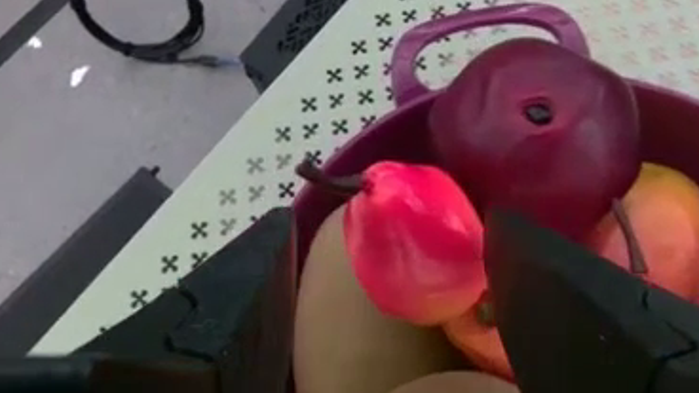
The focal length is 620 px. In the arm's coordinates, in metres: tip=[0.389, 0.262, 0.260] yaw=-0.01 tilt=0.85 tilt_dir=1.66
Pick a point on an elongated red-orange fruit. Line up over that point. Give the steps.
Elongated red-orange fruit: pixel (418, 238)
Where the gripper would land: (386, 227)
Error right in the image ≈ 0.005 m
Error up in the image ≈ -0.002 m
Image right, in the arm's axes = (cos(yaw), sin(yaw)) = (cos(-0.01), sin(-0.01)) = (1.000, -0.010)
Image up, in the arm's axes = (-sin(yaw), cos(yaw)) = (0.010, 1.000)
Move = error right * image right + error up * image up = 0.005 * (1.000, -0.010) + (-0.002) * (0.010, 1.000) = (0.005, -0.002) m
Goal = tip + move = (0.389, 0.262) + (0.005, -0.002) = (0.394, 0.260) m
Length of the move = sqrt(0.005^2 + (-0.002)^2) = 0.005 m
Lined up before the move (within 0.02 m)? 0.005 < 0.02, so yes
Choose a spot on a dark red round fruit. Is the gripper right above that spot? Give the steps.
Dark red round fruit: pixel (534, 133)
Where the gripper would land: (386, 227)
Error right in the image ≈ 0.029 m
Error up in the image ≈ 0.018 m
Image right, in the arm's axes = (cos(yaw), sin(yaw)) = (cos(-0.01), sin(-0.01)) = (1.000, -0.010)
Image up, in the arm's axes = (-sin(yaw), cos(yaw)) = (0.010, 1.000)
Move = error right * image right + error up * image up = 0.029 * (1.000, -0.010) + 0.018 * (0.010, 1.000) = (0.029, 0.018) m
Goal = tip + move = (0.389, 0.262) + (0.029, 0.018) = (0.418, 0.280) m
Length of the move = sqrt(0.029^2 + 0.018^2) = 0.034 m
Lined up (within 0.02 m)? 0.034 >= 0.02, so no
